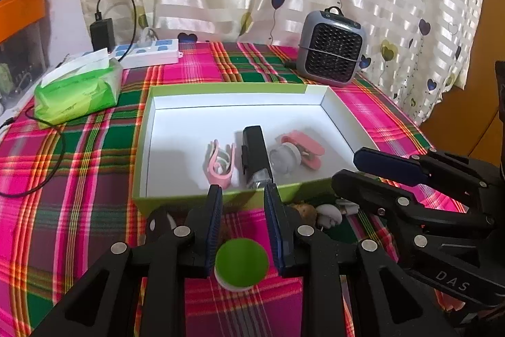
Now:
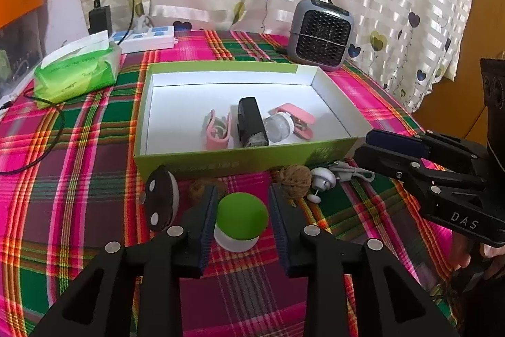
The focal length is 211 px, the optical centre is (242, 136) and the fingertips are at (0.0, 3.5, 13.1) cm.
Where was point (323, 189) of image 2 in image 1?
[328, 226]
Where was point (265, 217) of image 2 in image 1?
[265, 264]
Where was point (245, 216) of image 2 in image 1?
[245, 261]
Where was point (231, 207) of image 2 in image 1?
[232, 251]
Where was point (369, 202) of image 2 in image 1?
[375, 235]
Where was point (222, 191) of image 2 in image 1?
[223, 232]
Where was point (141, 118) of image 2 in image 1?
[141, 151]
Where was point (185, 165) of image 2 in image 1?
[185, 205]
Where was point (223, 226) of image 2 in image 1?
[223, 270]
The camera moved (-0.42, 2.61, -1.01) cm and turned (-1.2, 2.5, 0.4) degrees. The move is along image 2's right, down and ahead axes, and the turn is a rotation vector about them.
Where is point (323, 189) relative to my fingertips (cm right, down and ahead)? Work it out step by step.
Match in image 1: (328, 226)
Lens distortion: too large to triangulate
Depth: about 16.8 cm
Right of the camera: about 7.0 cm
Down from the camera: about 4.5 cm
From the fingertips = (right, down, depth) - fingertips = (7.0, 4.5, 16.8) - (0.0, 3.5, 13.1) = (7.0, 1.0, 3.7) cm
Between the fingers? no
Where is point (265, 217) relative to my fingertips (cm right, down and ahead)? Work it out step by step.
Match in image 1: (265, 264)
Lens distortion: too large to triangulate
Depth: about 12.6 cm
Right of the camera: about 1.4 cm
Down from the camera: about 5.1 cm
From the fingertips = (right, down, depth) - fingertips = (1.4, 5.1, 12.6) - (0.0, 3.5, 13.1) = (1.4, 1.6, -0.5) cm
Between the fingers? maybe
